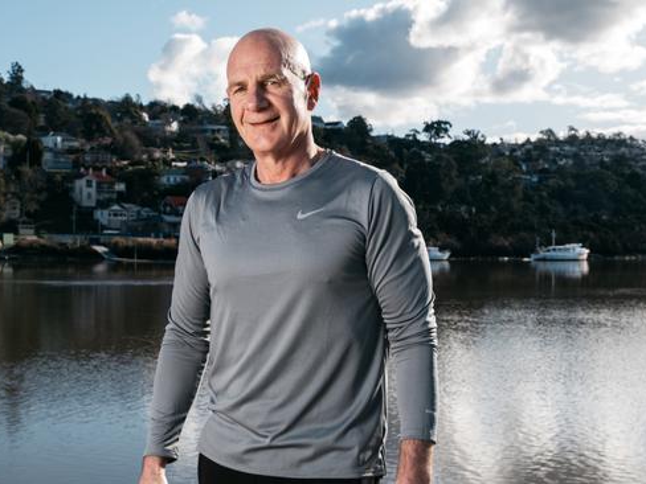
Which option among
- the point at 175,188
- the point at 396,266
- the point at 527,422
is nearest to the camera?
the point at 396,266

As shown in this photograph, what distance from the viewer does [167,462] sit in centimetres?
189

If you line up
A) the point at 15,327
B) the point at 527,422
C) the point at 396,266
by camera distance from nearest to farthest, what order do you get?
the point at 396,266
the point at 527,422
the point at 15,327

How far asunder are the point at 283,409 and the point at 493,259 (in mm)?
75050

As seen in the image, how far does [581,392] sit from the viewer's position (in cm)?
1350

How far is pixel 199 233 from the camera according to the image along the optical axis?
1.82 meters

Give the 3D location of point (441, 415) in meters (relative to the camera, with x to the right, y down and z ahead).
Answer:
(1.52, 2.23, 11.09)

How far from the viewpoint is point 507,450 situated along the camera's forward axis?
31.0ft

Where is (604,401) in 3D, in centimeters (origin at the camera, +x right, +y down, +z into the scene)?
(414, 235, 1281)

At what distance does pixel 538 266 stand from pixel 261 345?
64469mm

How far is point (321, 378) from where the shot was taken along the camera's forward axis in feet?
5.55

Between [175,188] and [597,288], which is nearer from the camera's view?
[597,288]

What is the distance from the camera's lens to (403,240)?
1.63 m

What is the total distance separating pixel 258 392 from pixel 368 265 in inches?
13.4

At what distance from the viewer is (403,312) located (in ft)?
5.45

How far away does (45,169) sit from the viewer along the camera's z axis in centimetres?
7628

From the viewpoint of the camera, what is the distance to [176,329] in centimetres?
194

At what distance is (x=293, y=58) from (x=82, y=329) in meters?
19.3

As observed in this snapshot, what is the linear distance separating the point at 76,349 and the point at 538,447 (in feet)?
33.5

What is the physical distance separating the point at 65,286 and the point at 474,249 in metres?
50.6

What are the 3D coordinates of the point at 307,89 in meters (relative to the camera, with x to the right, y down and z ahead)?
(-0.03, -0.33, 1.84)

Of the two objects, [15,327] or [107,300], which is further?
[107,300]

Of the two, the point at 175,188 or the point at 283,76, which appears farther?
the point at 175,188
